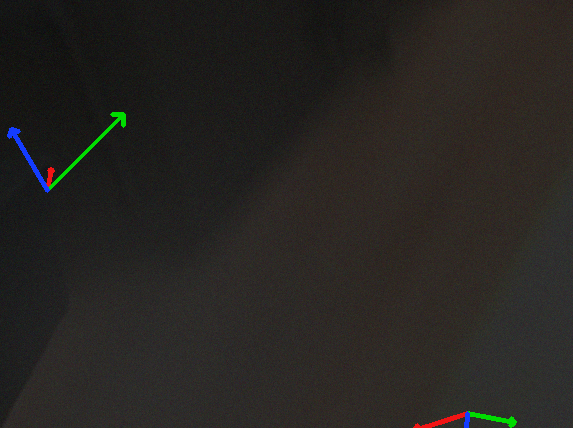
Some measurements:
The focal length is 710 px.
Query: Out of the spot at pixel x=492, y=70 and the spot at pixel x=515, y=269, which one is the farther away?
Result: The spot at pixel x=492, y=70.
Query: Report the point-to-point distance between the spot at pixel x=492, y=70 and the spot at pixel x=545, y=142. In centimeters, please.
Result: ~3.2 centimeters.
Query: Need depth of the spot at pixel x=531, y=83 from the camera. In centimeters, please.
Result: ~22.7 centimeters.
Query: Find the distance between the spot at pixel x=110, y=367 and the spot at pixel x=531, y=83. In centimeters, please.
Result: ~15.5 centimeters.
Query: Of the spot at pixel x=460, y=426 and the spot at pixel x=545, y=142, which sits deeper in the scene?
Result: The spot at pixel x=545, y=142.
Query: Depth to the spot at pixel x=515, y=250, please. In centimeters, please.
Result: ~19.9 centimeters.
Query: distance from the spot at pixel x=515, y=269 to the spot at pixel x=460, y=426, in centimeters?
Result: ~4.6 centimeters.
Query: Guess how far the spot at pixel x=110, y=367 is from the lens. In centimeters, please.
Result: ~19.3 centimeters.
